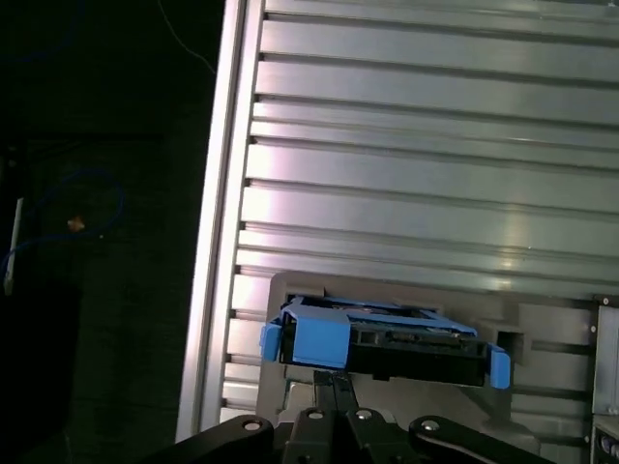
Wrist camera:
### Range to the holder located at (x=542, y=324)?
334mm

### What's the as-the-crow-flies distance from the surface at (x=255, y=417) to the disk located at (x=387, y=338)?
93mm

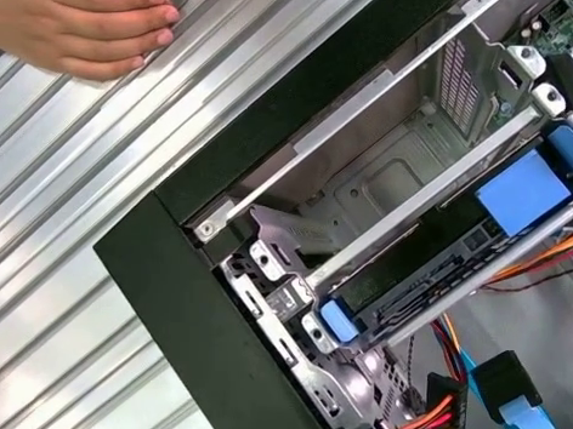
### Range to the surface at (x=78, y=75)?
386mm

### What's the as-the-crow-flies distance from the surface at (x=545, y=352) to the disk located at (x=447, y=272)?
177mm

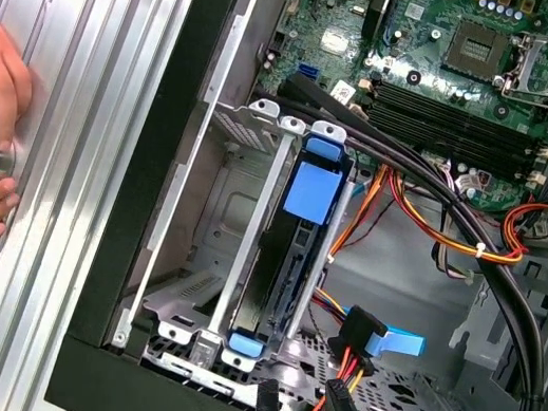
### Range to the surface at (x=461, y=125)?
332mm

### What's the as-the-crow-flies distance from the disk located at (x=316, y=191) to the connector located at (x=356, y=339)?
76mm

